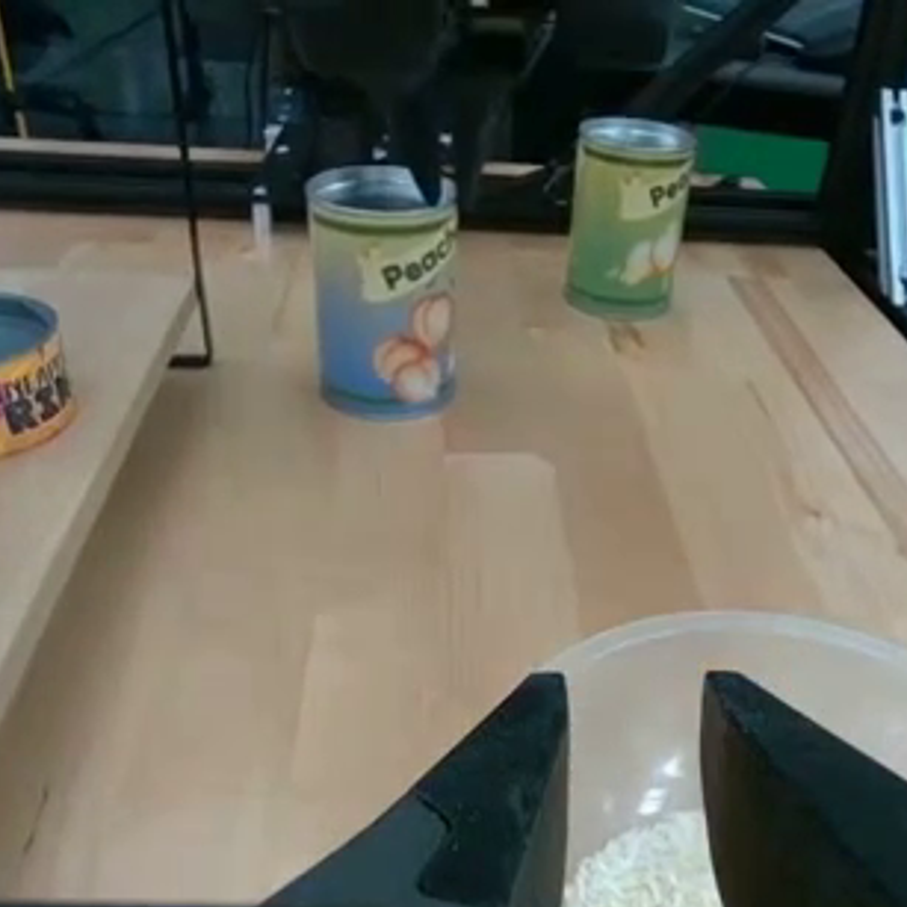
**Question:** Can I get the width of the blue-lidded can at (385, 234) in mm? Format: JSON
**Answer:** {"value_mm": 59}

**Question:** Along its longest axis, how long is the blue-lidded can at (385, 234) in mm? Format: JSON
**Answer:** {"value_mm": 113}

